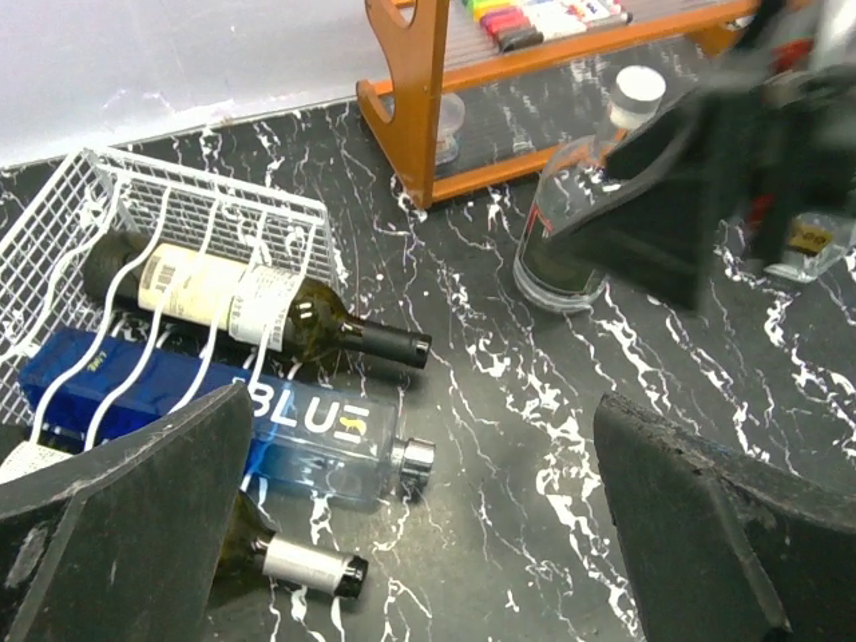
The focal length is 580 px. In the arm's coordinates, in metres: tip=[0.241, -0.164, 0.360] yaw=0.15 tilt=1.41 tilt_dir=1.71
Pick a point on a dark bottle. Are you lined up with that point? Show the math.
Dark bottle: at (260, 554)
Going straight down, the gripper lands at: (389, 575)
Offset right in the image ≈ -0.089 m
Offset up in the image ≈ 0.005 m
Image right, in the arm's axes = (cos(yaw), sin(yaw)) = (cos(0.15), sin(0.15)) = (0.989, 0.149)
Image up, in the arm's axes = (-sin(yaw), cos(yaw)) = (-0.149, 0.989)
Move = offset right × image right + offset up × image up = -0.089 × (0.989, 0.149) + 0.005 × (-0.149, 0.989) = (-0.089, -0.008) m
Target = tip + move = (0.241, -0.164) + (-0.089, -0.008) = (0.152, -0.172) m
Length of the move = √((-0.089)² + (-0.008)²) = 0.089 m
Lined up (within 0.02 m)? 0.089 ≥ 0.02, so no
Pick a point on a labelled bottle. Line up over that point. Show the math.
Labelled bottle: at (562, 284)
Going straight down, the gripper lands at: (389, 575)
Offset right in the image ≈ 0.146 m
Offset up in the image ≈ 0.238 m
Image right, in the arm's axes = (cos(yaw), sin(yaw)) = (cos(0.15), sin(0.15)) = (0.989, 0.149)
Image up, in the arm's axes = (-sin(yaw), cos(yaw)) = (-0.149, 0.989)
Move = offset right × image right + offset up × image up = 0.146 × (0.989, 0.149) + 0.238 × (-0.149, 0.989) = (0.109, 0.257) m
Target = tip + move = (0.241, -0.164) + (0.109, 0.257) = (0.350, 0.093) m
Length of the move = √(0.109² + 0.257²) = 0.279 m
Lined up to begin with (within 0.02 m)? 0.279 ≥ 0.02, so no
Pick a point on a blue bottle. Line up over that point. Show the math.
Blue bottle: at (331, 447)
Going straight down, the gripper lands at: (389, 575)
Offset right in the image ≈ -0.045 m
Offset up in the image ≈ 0.075 m
Image right, in the arm's axes = (cos(yaw), sin(yaw)) = (cos(0.15), sin(0.15)) = (0.989, 0.149)
Image up, in the arm's axes = (-sin(yaw), cos(yaw)) = (-0.149, 0.989)
Move = offset right × image right + offset up × image up = -0.045 × (0.989, 0.149) + 0.075 × (-0.149, 0.989) = (-0.056, 0.067) m
Target = tip + move = (0.241, -0.164) + (-0.056, 0.067) = (0.185, -0.097) m
Length of the move = √((-0.056)² + 0.067²) = 0.087 m
Lined up to begin with (within 0.02 m)? 0.087 ≥ 0.02, so no
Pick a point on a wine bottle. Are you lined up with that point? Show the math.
Wine bottle: at (256, 294)
Going straight down, the gripper lands at: (389, 575)
Offset right in the image ≈ -0.115 m
Offset up in the image ≈ 0.196 m
Image right, in the arm's axes = (cos(yaw), sin(yaw)) = (cos(0.15), sin(0.15)) = (0.989, 0.149)
Image up, in the arm's axes = (-sin(yaw), cos(yaw)) = (-0.149, 0.989)
Move = offset right × image right + offset up × image up = -0.115 × (0.989, 0.149) + 0.196 × (-0.149, 0.989) = (-0.143, 0.177) m
Target = tip + move = (0.241, -0.164) + (-0.143, 0.177) = (0.098, 0.013) m
Length of the move = √((-0.143)² + 0.177²) = 0.228 m
Lined up (within 0.02 m)? 0.228 ≥ 0.02, so no
